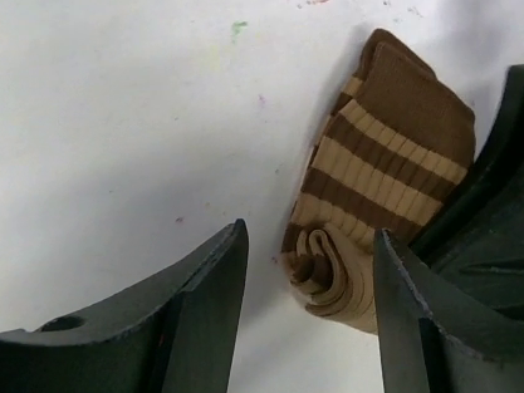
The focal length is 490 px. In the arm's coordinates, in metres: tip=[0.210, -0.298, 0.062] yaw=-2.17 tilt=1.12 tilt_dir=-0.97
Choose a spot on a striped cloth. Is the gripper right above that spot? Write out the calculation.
Striped cloth: pixel (393, 151)
Spot straight below the gripper: (233, 235)
Gap right in the image ≈ 0.061 m
Gap up in the image ≈ 0.037 m
Image right, in the arm's axes = (cos(yaw), sin(yaw)) = (cos(-2.17), sin(-2.17)) = (-0.564, -0.826)
Image up, in the arm's axes = (-sin(yaw), cos(yaw)) = (0.826, -0.564)
Move = gap right × image right + gap up × image up = 0.061 × (-0.564, -0.826) + 0.037 × (0.826, -0.564) = (-0.004, -0.071) m
Goal = tip + move = (0.210, -0.298) + (-0.004, -0.071) = (0.206, -0.369) m
Distance to move = √((-0.004)² + (-0.071)²) = 0.071 m
Lined up (within 0.02 m)? 0.071 ≥ 0.02, so no
